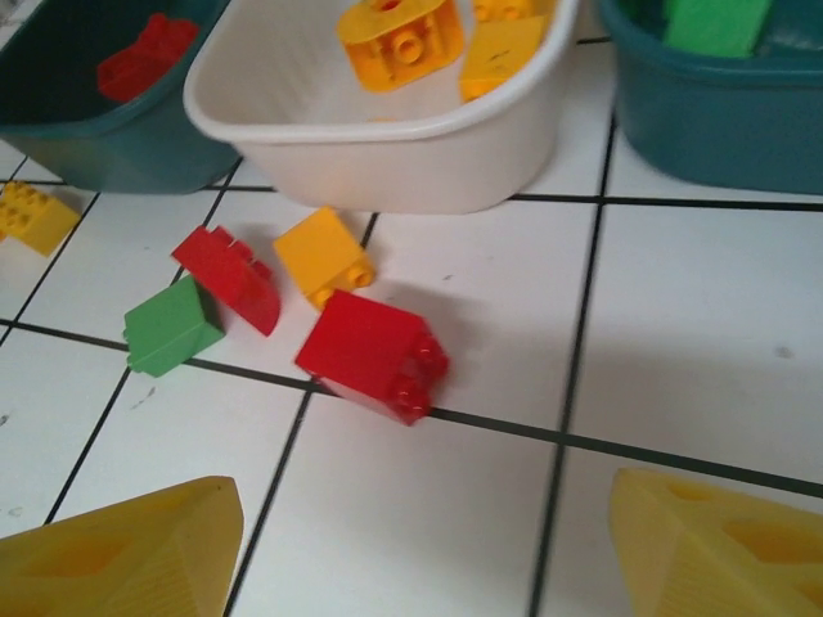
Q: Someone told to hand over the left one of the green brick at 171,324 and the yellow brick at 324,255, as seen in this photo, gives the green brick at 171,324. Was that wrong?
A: No
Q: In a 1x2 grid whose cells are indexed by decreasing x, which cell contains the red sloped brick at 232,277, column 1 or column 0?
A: Column 1
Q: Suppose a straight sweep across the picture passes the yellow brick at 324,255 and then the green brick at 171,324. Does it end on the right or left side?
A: Left
